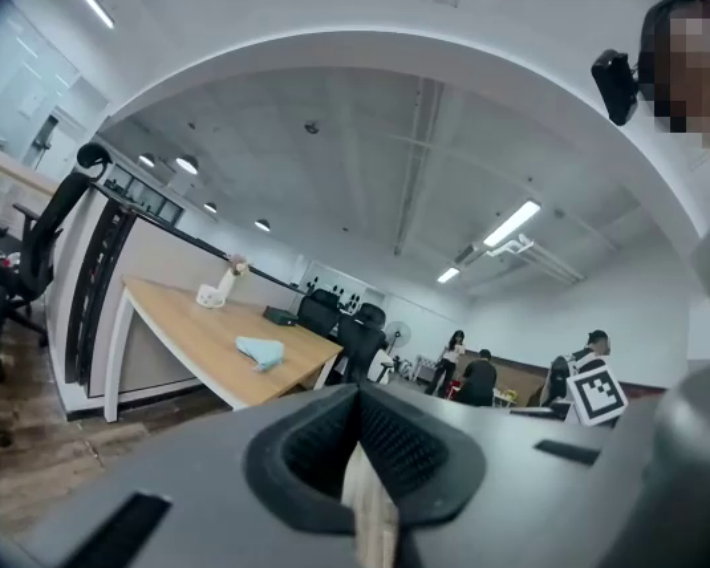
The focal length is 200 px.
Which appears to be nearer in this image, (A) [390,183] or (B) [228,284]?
(B) [228,284]

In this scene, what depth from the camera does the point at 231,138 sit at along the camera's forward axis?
3.603m

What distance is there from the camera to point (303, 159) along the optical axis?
152.91 inches

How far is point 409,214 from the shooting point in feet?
13.124

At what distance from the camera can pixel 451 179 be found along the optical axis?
9.008ft

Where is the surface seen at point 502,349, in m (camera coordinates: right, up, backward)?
(3.014, -1.336, -3.453)

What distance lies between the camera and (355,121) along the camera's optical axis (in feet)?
8.581

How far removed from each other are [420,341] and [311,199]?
16.326 feet

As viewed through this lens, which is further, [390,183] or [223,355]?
[390,183]

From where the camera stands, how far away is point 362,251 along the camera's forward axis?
5874 mm

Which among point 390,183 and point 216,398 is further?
point 390,183

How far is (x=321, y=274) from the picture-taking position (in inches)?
227.37

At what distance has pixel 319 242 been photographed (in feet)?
20.675

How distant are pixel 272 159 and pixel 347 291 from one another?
12.764 feet

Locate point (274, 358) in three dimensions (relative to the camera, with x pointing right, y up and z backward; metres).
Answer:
(-0.274, -0.254, -0.627)

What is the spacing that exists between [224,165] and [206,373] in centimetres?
640.8

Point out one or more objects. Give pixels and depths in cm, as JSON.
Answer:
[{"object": "pouch", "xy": [259, 349], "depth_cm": 60.7}]

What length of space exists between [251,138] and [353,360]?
15.950 ft
